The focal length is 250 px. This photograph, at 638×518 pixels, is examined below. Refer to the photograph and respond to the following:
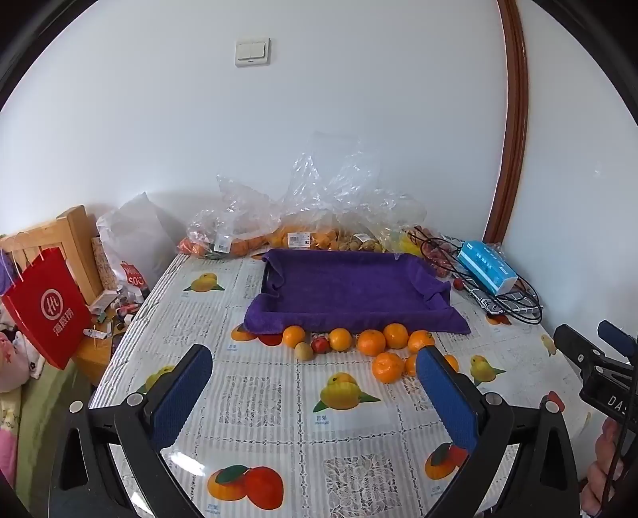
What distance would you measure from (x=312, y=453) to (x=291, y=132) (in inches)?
25.80

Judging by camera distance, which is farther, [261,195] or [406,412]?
[261,195]

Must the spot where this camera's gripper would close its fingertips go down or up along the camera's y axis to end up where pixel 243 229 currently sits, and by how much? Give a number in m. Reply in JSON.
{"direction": "up", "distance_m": 0.132}

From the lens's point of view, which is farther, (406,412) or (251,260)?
(251,260)

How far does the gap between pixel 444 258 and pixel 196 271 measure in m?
0.591

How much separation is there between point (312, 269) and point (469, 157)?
597 mm

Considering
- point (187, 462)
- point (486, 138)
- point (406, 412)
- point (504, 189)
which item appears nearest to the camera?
point (187, 462)

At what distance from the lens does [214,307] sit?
1.363 ft

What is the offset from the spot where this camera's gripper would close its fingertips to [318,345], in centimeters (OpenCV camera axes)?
(0.5, 6.4, 20.9)

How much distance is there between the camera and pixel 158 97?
43.8 cm

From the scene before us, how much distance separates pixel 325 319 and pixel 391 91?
0.592m

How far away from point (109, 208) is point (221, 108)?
51.9cm

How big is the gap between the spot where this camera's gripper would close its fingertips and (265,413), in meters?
0.192

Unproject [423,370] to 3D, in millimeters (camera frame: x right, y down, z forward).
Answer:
(49, 43, 98)

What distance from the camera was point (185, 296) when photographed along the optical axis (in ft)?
1.407

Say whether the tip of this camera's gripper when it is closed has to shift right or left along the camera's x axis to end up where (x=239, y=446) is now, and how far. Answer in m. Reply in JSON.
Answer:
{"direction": "left", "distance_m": 0.086}

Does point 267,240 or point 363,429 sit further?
point 267,240

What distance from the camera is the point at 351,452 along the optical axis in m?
0.222

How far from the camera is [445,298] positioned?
17.22 inches

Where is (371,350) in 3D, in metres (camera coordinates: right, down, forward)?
(0.081, 0.106, 0.335)

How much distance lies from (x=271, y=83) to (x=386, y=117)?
0.310m

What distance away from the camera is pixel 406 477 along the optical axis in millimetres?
191

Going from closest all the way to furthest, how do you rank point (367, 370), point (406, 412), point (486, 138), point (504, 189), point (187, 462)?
point (187, 462) → point (406, 412) → point (367, 370) → point (486, 138) → point (504, 189)

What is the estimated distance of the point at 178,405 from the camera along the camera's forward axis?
0.069m

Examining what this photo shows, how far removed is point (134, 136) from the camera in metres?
0.491

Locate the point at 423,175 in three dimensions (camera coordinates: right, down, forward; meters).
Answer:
(0.312, -0.291, 0.619)

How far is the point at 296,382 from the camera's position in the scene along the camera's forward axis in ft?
0.998
